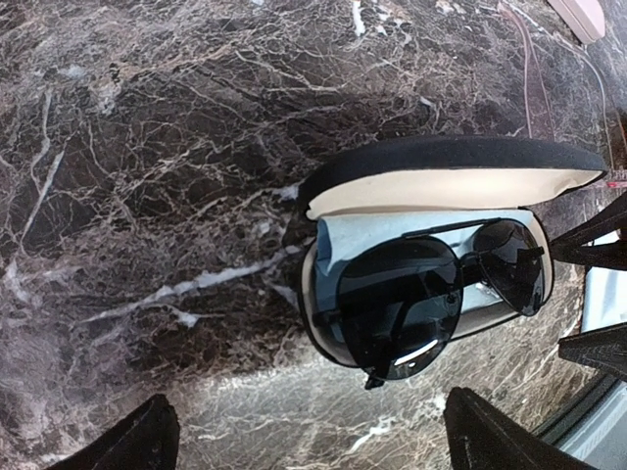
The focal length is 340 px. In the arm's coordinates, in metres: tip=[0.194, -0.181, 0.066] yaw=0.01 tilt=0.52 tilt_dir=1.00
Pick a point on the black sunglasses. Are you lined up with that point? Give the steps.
Black sunglasses: at (432, 294)
Where the gripper would land: (274, 355)
Offset right in the image ≈ 0.056 m
Offset up in the image ≈ 0.030 m
Image right, in the arm's axes = (cos(yaw), sin(yaw)) = (cos(0.01), sin(0.01)) = (1.000, 0.010)
Image up, in the arm's axes = (-sin(yaw), cos(yaw)) = (-0.010, 1.000)
Move = offset right × image right + offset up × image up = 0.056 × (1.000, 0.010) + 0.030 × (-0.010, 1.000) = (0.056, 0.031) m
New position = tip + move = (0.194, -0.181) + (0.056, 0.031) = (0.250, -0.150) m
Distance to move = √(0.056² + 0.031²) = 0.064 m
Lined up (within 0.02 m)? 0.064 ≥ 0.02, so no
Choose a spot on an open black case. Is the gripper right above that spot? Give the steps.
Open black case: at (451, 157)
Where the gripper would land: (274, 355)
Offset right in the image ≈ 0.040 m
Offset up in the image ≈ 0.077 m
Image right, in the arm's axes = (cos(yaw), sin(yaw)) = (cos(0.01), sin(0.01)) = (1.000, 0.010)
Image up, in the arm's axes = (-sin(yaw), cos(yaw)) = (-0.010, 1.000)
Move = offset right × image right + offset up × image up = 0.040 × (1.000, 0.010) + 0.077 × (-0.010, 1.000) = (0.039, 0.077) m
New position = tip + move = (0.194, -0.181) + (0.039, 0.077) = (0.233, -0.104) m
Distance to move = √(0.039² + 0.077²) = 0.086 m
Lined up (within 0.02 m)? 0.086 ≥ 0.02, so no
